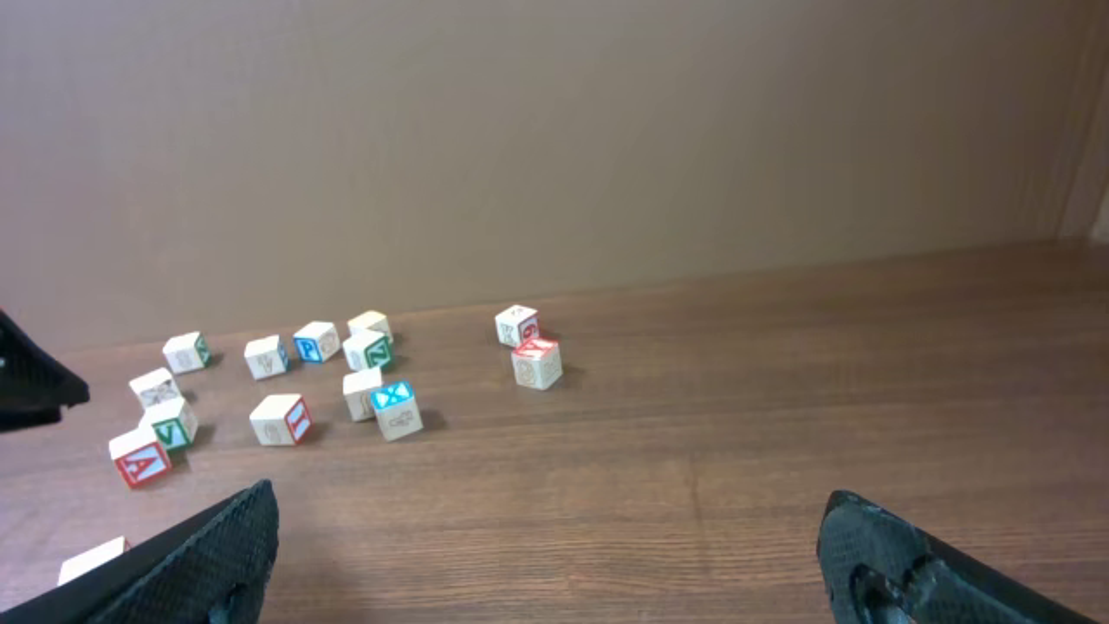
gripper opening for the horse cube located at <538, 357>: 41 millimeters.
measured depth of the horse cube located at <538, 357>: 458 millimeters.
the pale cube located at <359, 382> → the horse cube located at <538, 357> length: 148 millimeters.
